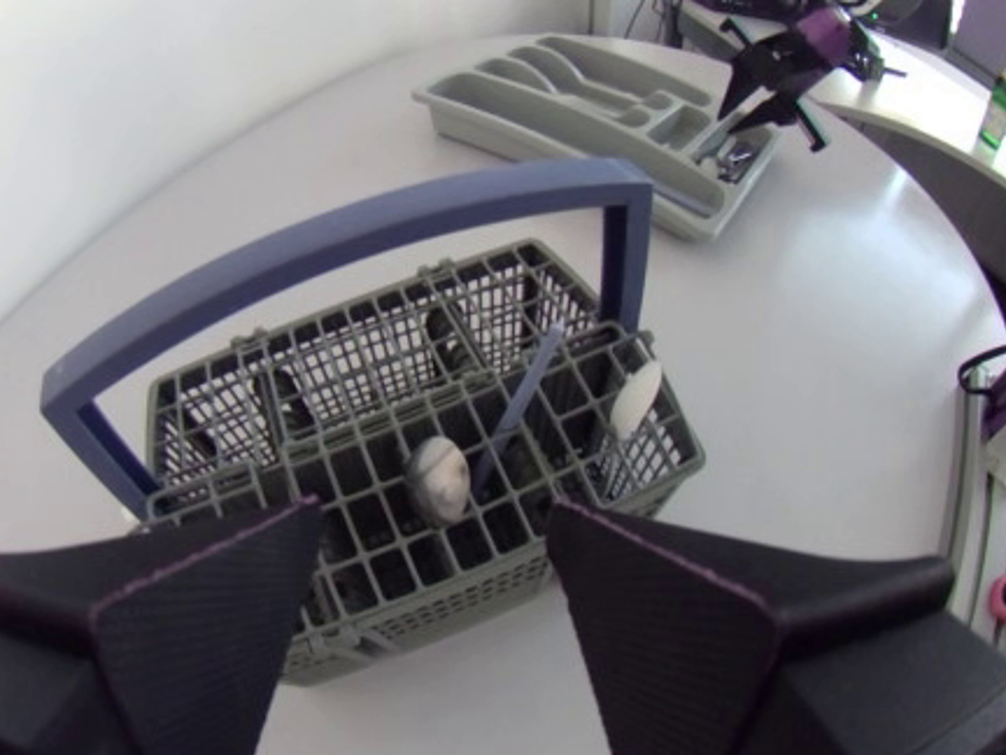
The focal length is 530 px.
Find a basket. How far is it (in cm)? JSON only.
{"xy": [296, 385], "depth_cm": 24.3}
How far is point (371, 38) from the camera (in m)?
0.72
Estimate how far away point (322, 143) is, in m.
0.59
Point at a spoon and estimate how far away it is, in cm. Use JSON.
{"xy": [438, 474], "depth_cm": 17.7}
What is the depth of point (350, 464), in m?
0.20
